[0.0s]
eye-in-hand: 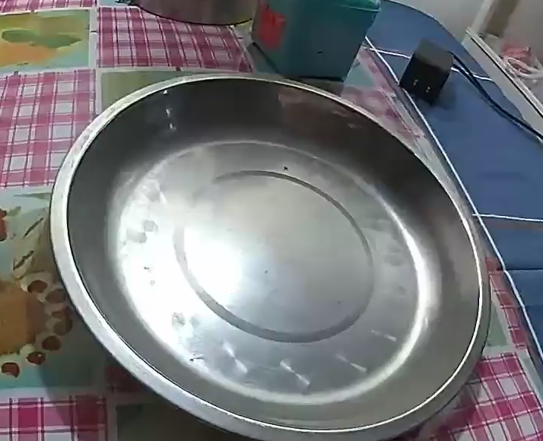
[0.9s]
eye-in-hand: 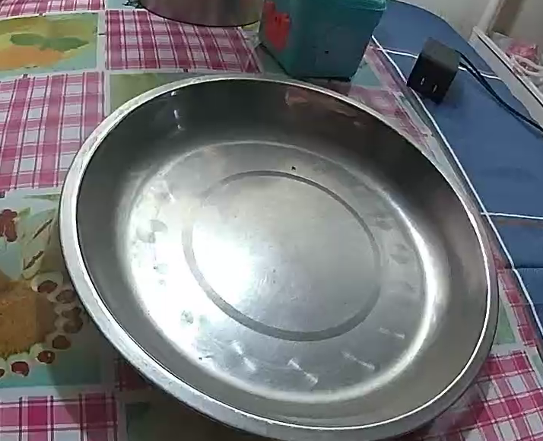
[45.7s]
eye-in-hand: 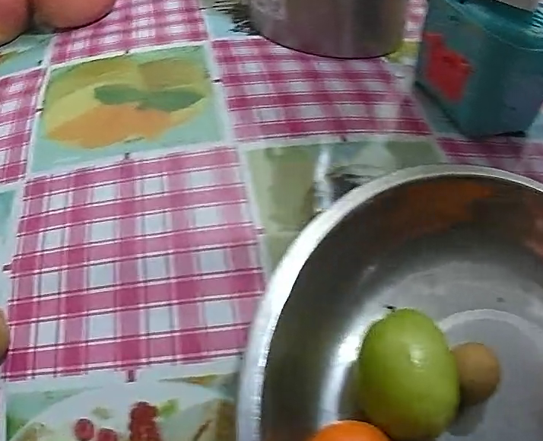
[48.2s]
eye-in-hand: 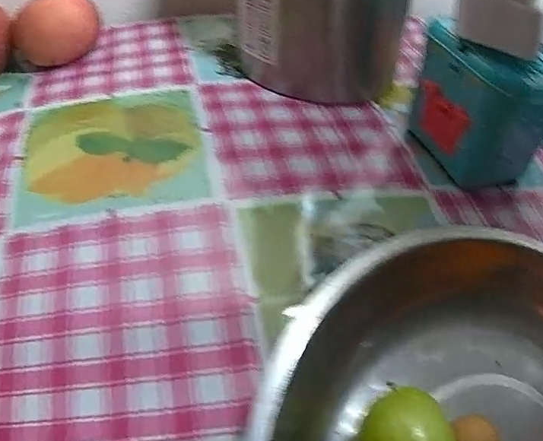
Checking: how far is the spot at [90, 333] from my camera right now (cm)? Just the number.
18.7
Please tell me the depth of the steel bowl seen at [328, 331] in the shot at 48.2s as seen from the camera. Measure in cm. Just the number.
17.1
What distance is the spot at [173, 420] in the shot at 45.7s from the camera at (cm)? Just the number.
16.3
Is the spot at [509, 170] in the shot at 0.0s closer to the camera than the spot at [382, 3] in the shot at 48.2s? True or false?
false
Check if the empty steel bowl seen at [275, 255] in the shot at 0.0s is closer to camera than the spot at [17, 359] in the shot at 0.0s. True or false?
false
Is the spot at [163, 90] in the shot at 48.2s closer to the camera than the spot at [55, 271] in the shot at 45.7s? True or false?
false
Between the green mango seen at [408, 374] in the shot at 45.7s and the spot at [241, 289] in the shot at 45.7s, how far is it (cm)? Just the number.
8.3
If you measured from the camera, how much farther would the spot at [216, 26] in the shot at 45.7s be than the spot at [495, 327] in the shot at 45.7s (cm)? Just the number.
14.7
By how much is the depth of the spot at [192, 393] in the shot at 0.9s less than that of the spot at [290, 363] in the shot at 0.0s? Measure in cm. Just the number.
5.4
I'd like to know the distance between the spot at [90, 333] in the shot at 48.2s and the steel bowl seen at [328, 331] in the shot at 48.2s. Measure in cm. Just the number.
10.2
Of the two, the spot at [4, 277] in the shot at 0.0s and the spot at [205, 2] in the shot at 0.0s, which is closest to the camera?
spot at [4, 277] in the shot at 0.0s
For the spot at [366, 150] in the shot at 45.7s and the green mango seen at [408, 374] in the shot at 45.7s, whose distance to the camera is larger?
spot at [366, 150] in the shot at 45.7s
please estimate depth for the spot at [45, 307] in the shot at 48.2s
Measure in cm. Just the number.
19.4
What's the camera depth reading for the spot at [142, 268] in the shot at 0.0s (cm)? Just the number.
21.9
